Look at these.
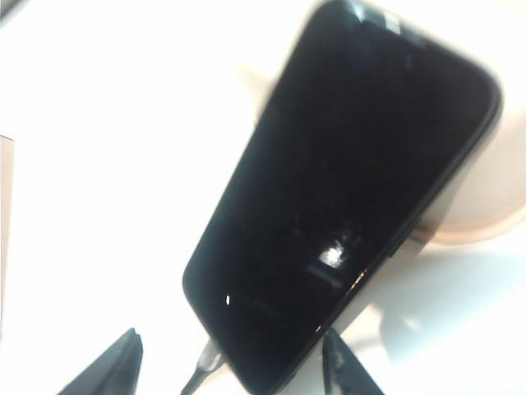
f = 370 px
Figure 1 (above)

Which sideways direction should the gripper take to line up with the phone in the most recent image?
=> right
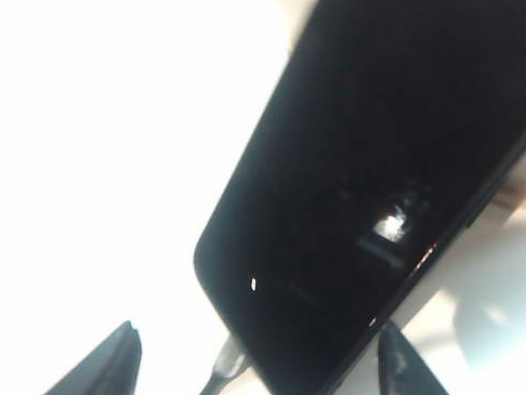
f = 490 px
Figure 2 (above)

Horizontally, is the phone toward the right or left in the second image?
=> right
